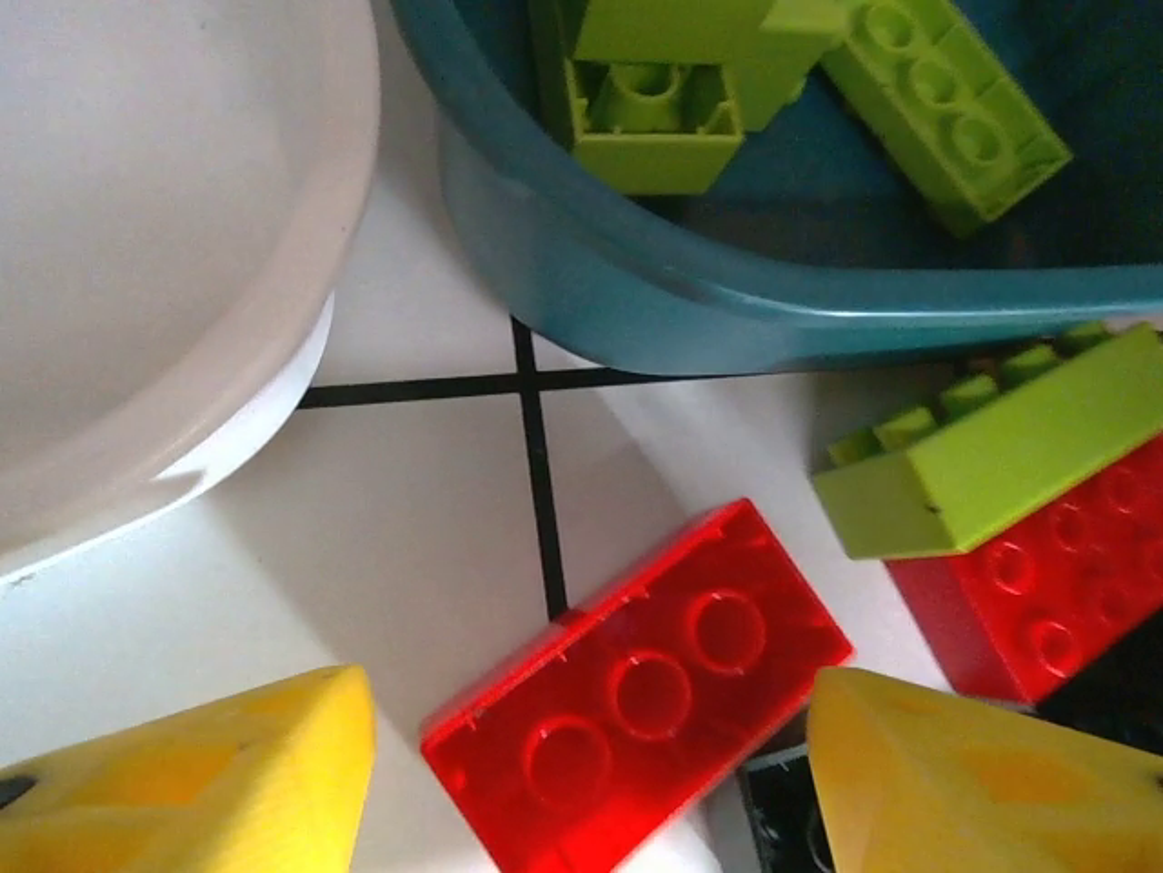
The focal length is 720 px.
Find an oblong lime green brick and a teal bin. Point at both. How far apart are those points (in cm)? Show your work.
Oblong lime green brick: at (1007, 453), depth ≈ 12.2 cm
Teal bin: at (615, 264), depth ≈ 7.9 cm
Difference in the image plane ≈ 7.3 cm
Depth difference = 12.2 − 7.9 = 4.3 cm
Straight-line distance = √(difference in the image plane² + depth difference²) = √(7.3² + 4.3²) = 8.5 cm
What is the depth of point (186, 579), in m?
0.12
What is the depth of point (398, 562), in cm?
12.6
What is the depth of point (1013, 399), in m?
0.12
